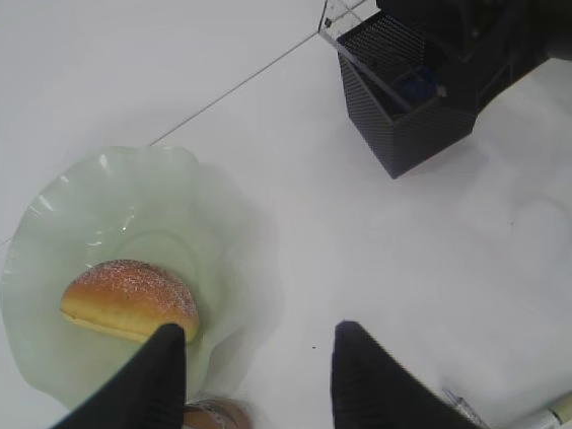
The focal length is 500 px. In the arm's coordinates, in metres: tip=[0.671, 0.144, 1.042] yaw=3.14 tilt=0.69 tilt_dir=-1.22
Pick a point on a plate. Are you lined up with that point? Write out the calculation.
Plate: at (149, 205)
Spot straight below the gripper: (352, 365)
Gap right in the picture ≈ -0.170 m
Gap up in the picture ≈ 0.137 m
Picture right, in the arm's axes = (cos(yaw), sin(yaw)) = (cos(3.14), sin(3.14)) = (-1.000, 0.002)
Picture up, in the arm's axes = (-sin(yaw), cos(yaw)) = (-0.002, -1.000)
Move = gap right × picture right + gap up × picture up = -0.170 × (-1.000, 0.002) + 0.137 × (-0.002, -1.000) = (0.170, -0.137) m
Goal = tip + move = (0.671, 0.144) + (0.170, -0.137) = (0.841, 0.007) m
Length of the move = √(0.170² + (-0.137)²) = 0.218 m
Lined up (within 0.02 m)? 0.218 ≥ 0.02, so no
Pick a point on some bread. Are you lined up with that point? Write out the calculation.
Bread: at (124, 298)
Spot straight below the gripper: (352, 365)
Gap right in the picture ≈ -0.161 m
Gap up in the picture ≈ 0.047 m
Picture right, in the arm's axes = (cos(yaw), sin(yaw)) = (cos(3.14), sin(3.14)) = (-1.000, 0.002)
Picture up, in the arm's axes = (-sin(yaw), cos(yaw)) = (-0.002, -1.000)
Move = gap right × picture right + gap up × picture up = -0.161 × (-1.000, 0.002) + 0.047 × (-0.002, -1.000) = (0.161, -0.047) m
Goal = tip + move = (0.671, 0.144) + (0.161, -0.047) = (0.832, 0.097) m
Length of the move = √(0.161² + (-0.047)²) = 0.168 m
Lined up (within 0.02 m)? 0.168 ≥ 0.02, so no
